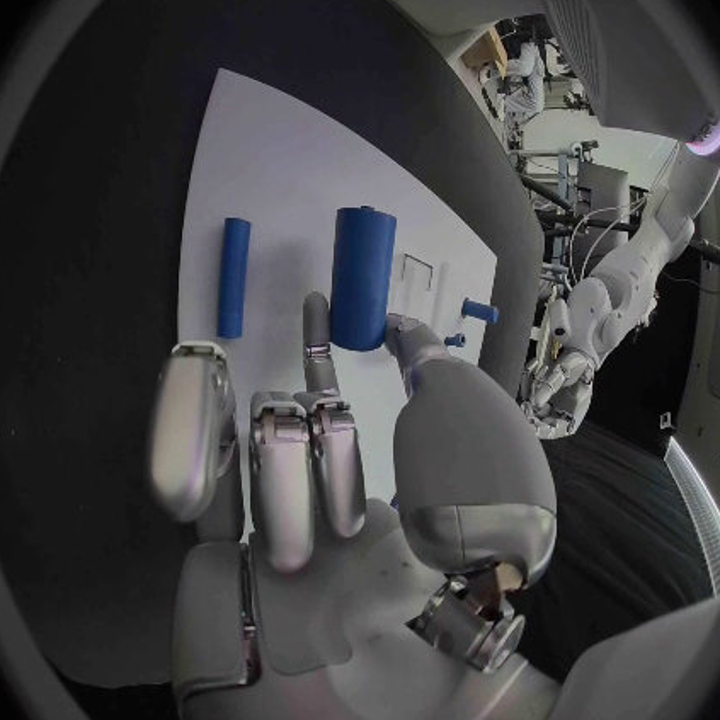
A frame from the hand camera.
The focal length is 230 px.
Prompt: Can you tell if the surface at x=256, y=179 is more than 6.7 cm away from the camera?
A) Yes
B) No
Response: A) Yes

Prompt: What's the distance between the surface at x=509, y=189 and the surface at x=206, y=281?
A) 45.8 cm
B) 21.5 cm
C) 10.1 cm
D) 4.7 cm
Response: A) 45.8 cm

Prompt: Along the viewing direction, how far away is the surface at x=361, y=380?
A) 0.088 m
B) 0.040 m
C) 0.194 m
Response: C) 0.194 m

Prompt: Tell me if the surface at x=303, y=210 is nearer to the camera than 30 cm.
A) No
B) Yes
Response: B) Yes

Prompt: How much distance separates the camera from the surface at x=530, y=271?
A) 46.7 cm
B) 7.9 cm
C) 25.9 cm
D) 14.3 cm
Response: A) 46.7 cm

